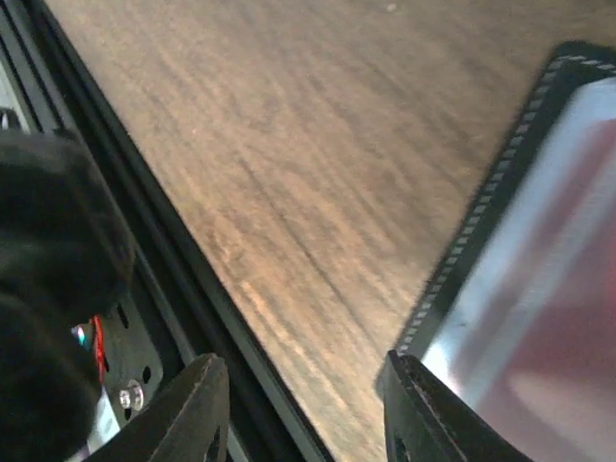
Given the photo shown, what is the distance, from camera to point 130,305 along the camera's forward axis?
231 millimetres

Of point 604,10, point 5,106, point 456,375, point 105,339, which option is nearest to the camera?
point 604,10

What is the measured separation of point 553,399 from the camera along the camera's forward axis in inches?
4.20

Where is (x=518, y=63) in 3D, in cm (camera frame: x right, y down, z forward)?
(4.9, -3.9, 10.6)

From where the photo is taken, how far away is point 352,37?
13.8 cm

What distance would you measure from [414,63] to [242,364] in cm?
13.5

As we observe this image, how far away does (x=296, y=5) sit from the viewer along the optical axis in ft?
0.504

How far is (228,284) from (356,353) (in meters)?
0.067

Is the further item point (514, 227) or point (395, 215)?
point (395, 215)

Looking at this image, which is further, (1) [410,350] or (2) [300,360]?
(2) [300,360]

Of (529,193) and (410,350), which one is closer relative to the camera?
(529,193)

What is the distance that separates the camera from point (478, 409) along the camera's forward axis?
0.120 meters

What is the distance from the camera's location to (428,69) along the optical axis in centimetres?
12.2

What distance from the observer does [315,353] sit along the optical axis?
0.159m

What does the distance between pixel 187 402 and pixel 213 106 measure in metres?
0.143

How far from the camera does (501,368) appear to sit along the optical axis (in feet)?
0.377

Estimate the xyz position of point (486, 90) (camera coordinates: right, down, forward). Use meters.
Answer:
(0.044, -0.034, 0.112)

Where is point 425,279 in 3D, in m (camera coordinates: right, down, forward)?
(0.032, 0.013, 0.128)

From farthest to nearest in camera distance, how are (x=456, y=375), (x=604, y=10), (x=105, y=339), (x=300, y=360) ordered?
(x=105, y=339)
(x=300, y=360)
(x=456, y=375)
(x=604, y=10)

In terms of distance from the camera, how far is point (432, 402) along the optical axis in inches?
2.86

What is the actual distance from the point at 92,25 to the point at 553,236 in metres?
0.278

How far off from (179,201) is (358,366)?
116 millimetres

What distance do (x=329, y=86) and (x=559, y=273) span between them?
0.281 feet
